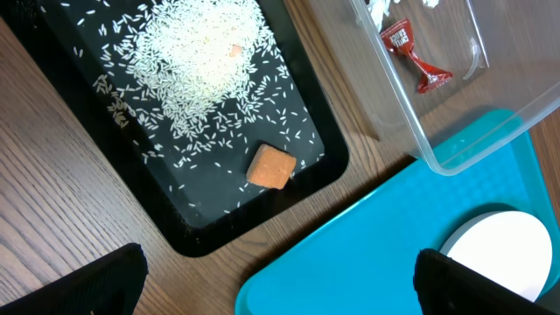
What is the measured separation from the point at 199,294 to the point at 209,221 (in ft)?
0.292

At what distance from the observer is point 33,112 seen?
0.243m

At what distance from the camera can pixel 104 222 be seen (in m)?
0.276

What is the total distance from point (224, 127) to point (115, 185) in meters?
0.117

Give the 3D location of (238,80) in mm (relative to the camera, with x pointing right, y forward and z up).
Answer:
(-41, 271, 75)

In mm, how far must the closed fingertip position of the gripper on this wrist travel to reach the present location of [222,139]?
200

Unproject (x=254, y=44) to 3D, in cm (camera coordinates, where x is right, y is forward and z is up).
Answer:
(-2.5, 26.7, 10.8)

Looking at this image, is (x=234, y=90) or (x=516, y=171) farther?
(x=516, y=171)

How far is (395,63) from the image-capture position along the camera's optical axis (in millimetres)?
304

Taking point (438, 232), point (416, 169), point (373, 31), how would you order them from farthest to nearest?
point (438, 232) > point (416, 169) > point (373, 31)

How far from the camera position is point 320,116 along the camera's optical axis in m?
0.282

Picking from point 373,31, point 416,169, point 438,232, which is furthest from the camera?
point 438,232

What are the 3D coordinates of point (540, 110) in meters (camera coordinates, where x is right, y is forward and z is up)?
(0.218, 0.236, 0.040)

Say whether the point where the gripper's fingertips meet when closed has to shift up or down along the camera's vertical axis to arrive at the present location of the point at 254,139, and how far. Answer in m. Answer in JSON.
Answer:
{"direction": "up", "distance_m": 0.053}

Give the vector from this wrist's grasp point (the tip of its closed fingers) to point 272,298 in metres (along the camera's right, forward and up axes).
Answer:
(-0.009, 0.238, -0.132)

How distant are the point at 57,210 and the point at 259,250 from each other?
0.660 ft

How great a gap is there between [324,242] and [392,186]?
0.104m

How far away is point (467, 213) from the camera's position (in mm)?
366

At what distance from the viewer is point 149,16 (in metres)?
0.244

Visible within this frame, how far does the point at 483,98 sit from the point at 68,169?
1.488 feet

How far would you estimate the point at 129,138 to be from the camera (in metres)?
0.262

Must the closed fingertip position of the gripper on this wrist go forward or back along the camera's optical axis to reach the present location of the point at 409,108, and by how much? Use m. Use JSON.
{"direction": "forward", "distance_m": 0.114}

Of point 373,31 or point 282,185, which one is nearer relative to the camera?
point 373,31

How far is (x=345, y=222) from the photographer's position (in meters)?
0.331

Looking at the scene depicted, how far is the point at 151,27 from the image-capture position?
246 mm

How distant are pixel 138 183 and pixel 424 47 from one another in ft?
1.062

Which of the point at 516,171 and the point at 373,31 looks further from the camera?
the point at 516,171
